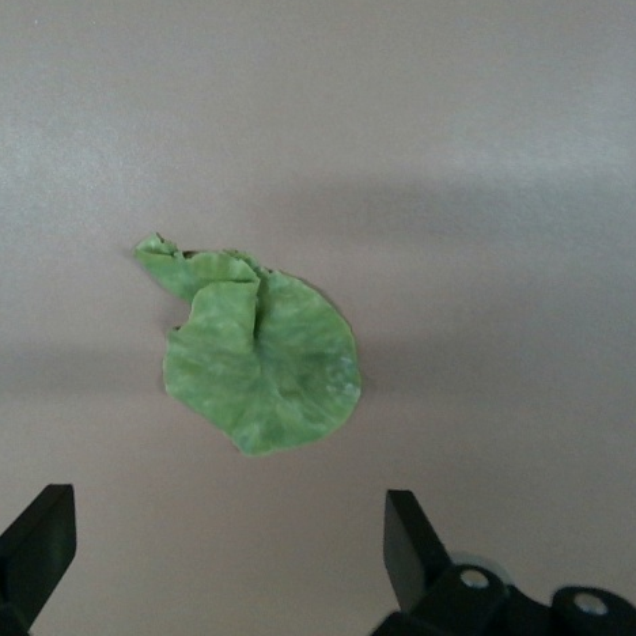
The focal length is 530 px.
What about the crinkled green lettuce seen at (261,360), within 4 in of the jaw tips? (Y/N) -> N
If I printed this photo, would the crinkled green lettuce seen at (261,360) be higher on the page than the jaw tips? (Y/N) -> Y
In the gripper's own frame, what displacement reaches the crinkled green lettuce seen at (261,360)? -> right 0.3 in, up 1.0 in, forward 5.5 in
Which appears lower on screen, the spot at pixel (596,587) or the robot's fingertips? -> the spot at pixel (596,587)
